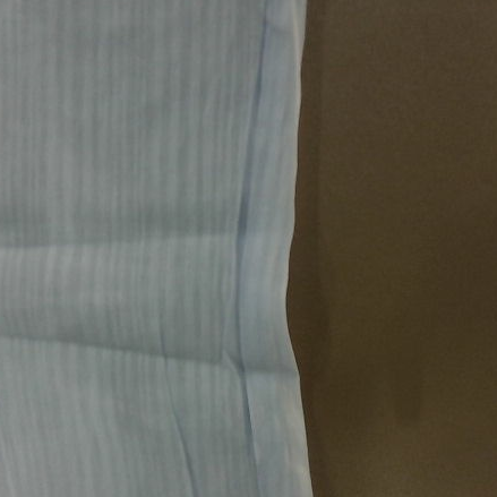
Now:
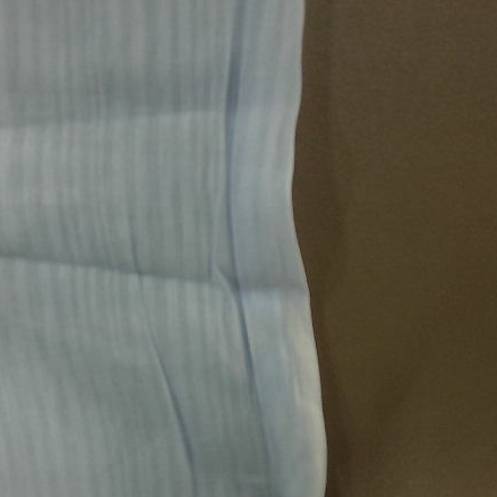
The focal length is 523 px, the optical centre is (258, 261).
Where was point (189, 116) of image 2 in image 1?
[209, 239]
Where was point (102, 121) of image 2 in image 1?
[142, 242]
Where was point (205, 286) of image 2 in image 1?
[216, 368]
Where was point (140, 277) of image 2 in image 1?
[166, 360]
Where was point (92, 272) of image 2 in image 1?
[128, 355]
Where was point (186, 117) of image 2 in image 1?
[206, 239]
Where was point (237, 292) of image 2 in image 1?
[241, 373]
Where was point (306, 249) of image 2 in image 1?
[296, 341]
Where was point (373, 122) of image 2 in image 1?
[347, 246]
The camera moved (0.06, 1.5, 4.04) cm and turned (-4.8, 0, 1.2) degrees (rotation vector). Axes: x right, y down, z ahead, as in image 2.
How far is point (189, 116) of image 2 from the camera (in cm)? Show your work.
Same point in image 1: (209, 239)
Lens distortion: small
Corrected for the turn = (209, 239) rotated by (4.8, 0, -1.2) degrees = (208, 196)
Shift in y = 196 − 116 = 80 px
Pixels from centre = 196 − 261 = -65 px
Depth = (focal length × move down − pixels from centre × move ahead) ÷ shift = (523 × 1.5 − (-65) × 4.04) ÷ 80 = (784.5 − (-262.6)) ÷ 80 = 1047.1 ÷ 80 = 13.1 cm
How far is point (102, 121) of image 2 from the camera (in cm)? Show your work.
Same point in image 1: (142, 242)
Lens distortion: small
Corrected for the turn = (142, 242) rotated by (4.8, 0, -1.2) degrees = (140, 200)
Shift in y = 200 − 121 = 79 px
Pixels from centre = 200 − 261 = -61 px
Depth = (focal length × move down − pixels from centre × move ahead) ÷ shift = (523 × 1.5 − (-61) × 4.04) ÷ 79 = (784.5 − (-246.44)) ÷ 79 = 1030.94 ÷ 79 = 13.0 cm
